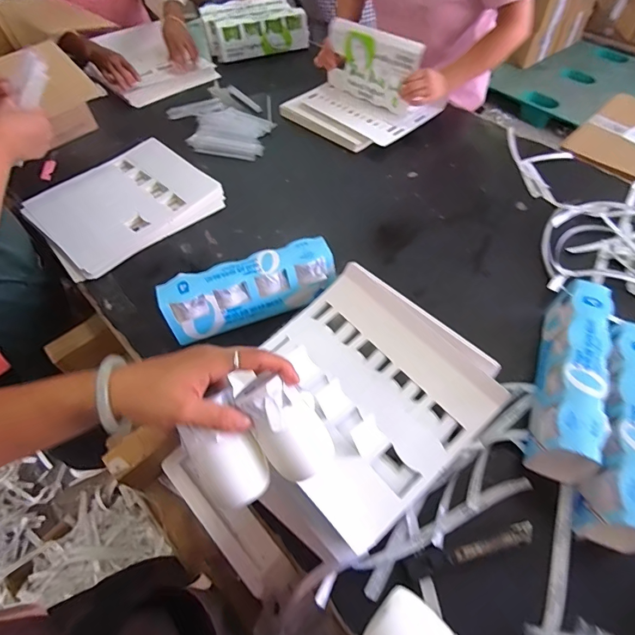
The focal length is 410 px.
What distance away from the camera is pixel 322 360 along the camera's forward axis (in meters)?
0.58

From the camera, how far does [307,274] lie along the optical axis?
2.139 ft

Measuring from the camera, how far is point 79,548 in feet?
3.48

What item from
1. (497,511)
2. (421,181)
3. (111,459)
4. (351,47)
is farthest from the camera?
(351,47)

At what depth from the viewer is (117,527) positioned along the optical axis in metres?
1.09

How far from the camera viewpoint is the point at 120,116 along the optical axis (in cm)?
109.2

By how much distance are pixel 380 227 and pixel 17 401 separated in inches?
24.76

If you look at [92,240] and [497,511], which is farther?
[92,240]

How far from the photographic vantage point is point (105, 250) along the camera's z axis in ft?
2.60

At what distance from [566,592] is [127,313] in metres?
0.74

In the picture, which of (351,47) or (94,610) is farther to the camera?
(351,47)

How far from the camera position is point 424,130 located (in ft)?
3.14

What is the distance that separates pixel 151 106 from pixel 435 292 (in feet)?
3.05

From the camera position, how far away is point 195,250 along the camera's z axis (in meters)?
0.80

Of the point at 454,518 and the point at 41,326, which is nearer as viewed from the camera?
the point at 454,518

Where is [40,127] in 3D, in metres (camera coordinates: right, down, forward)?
(-0.428, -0.295, 0.652)

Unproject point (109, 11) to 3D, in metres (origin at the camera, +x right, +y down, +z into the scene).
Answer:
(-0.610, -0.905, 1.220)

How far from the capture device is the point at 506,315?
26.61 inches

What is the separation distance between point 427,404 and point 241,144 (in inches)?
29.55

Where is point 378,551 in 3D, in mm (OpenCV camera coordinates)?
(74, 279, 490)

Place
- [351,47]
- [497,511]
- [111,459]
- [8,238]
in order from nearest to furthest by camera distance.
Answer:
[497,511] < [111,459] < [8,238] < [351,47]

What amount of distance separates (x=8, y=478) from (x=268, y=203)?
124.6 cm

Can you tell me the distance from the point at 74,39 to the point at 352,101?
74.9cm
